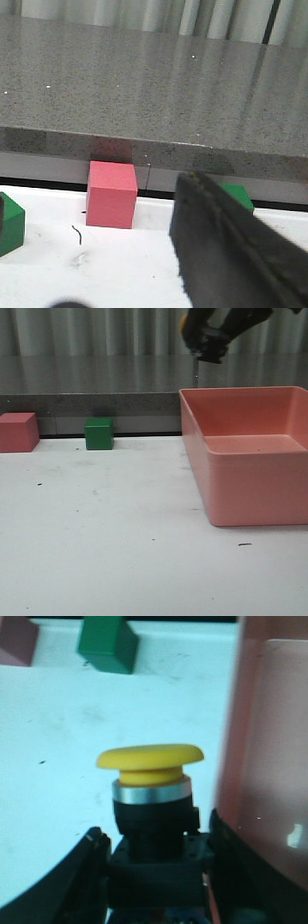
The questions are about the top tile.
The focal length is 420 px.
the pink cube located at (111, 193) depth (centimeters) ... 52.0
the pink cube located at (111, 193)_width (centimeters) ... 6.2
